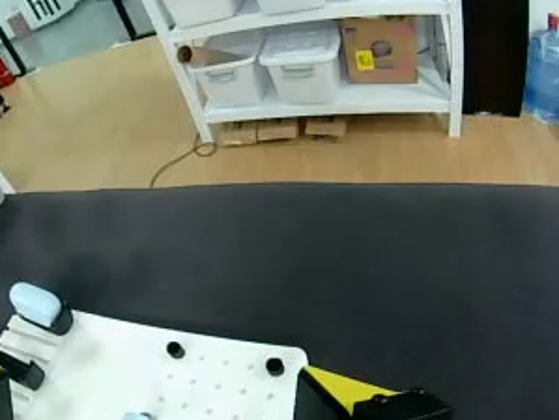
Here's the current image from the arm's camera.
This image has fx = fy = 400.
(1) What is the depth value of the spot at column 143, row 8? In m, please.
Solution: 3.150
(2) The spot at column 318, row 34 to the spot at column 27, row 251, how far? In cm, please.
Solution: 146.4
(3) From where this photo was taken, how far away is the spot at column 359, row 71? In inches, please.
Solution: 62.8
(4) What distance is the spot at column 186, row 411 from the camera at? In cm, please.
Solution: 25.0
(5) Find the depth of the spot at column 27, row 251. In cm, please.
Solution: 41.2
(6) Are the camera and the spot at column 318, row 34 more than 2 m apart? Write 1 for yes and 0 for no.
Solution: 0
